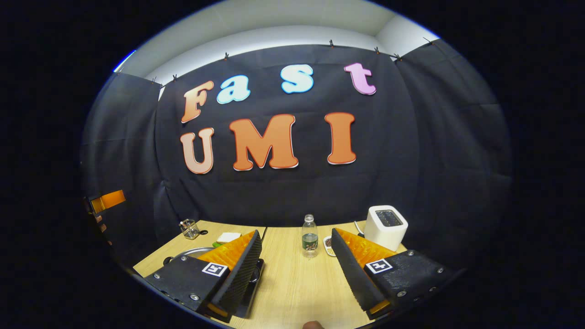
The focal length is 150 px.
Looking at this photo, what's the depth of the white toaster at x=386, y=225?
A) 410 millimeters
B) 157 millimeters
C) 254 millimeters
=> A)
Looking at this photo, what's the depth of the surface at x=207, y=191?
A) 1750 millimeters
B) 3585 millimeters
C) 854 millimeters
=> C)
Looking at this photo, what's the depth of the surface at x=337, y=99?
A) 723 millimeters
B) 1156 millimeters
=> A)
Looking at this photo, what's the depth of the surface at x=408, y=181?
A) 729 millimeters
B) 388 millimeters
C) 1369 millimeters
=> A)
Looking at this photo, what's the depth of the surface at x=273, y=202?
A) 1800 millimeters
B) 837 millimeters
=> B)
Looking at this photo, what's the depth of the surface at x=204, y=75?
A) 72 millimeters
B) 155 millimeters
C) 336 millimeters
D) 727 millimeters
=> D)
